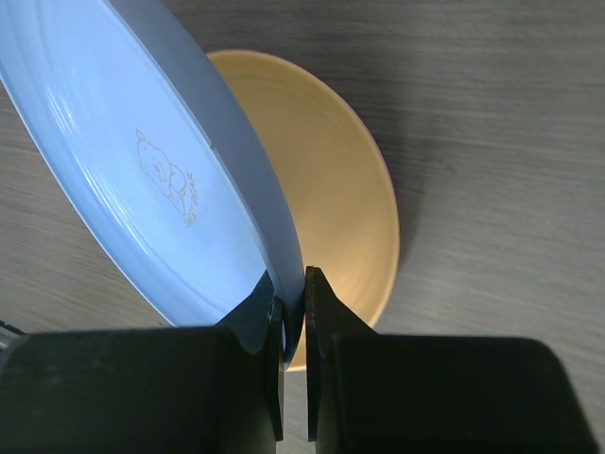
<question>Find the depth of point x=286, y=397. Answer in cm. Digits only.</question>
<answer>30.0</answer>
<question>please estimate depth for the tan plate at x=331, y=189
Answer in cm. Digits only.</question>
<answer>22.8</answer>
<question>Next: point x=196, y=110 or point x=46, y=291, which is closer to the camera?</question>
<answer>point x=196, y=110</answer>
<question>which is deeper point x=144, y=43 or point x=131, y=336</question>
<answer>point x=144, y=43</answer>
